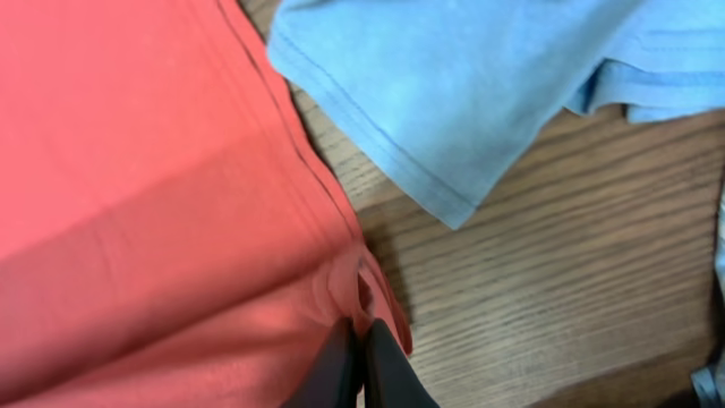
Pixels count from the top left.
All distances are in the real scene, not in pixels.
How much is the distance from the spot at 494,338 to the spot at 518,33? It's about 15.2 centimetres.
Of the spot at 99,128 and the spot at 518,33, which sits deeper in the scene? The spot at 99,128.
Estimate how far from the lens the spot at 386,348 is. Maybe 7.3 centimetres.
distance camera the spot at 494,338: It's roughly 19.9 centimetres from the lens.
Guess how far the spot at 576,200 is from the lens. I'd say 17.4 centimetres.
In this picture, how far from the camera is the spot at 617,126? About 16.3 centimetres from the camera.
